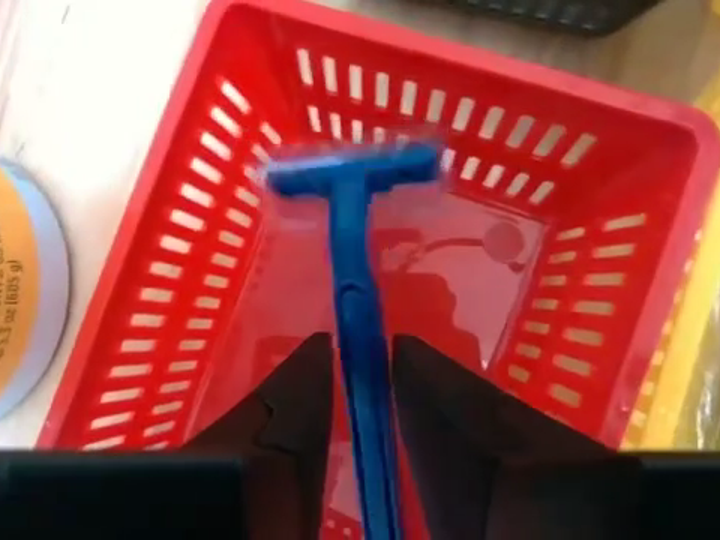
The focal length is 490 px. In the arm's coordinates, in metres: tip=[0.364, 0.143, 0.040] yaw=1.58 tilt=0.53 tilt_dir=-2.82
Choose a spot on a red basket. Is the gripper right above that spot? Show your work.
Red basket: at (531, 261)
Going straight down, the gripper lands at: (365, 359)
Offset right in the image ≈ 0.047 m
Offset up in the image ≈ 0.029 m
Image right, in the arm's axes = (cos(yaw), sin(yaw)) = (cos(1.58), sin(1.58)) = (-0.009, 1.000)
Image up, in the arm's axes = (-sin(yaw), cos(yaw)) = (-1.000, -0.009)
Move = offset right × image right + offset up × image up = 0.047 × (-0.009, 1.000) + 0.029 × (-1.000, -0.009) = (-0.029, 0.047) m
Target = tip + move = (0.364, 0.143) + (-0.029, 0.047) = (0.335, 0.190) m
Length of the move = √((-0.029)² + 0.047²) = 0.055 m
Lined up (within 0.02 m)? 0.055 ≥ 0.02, so no
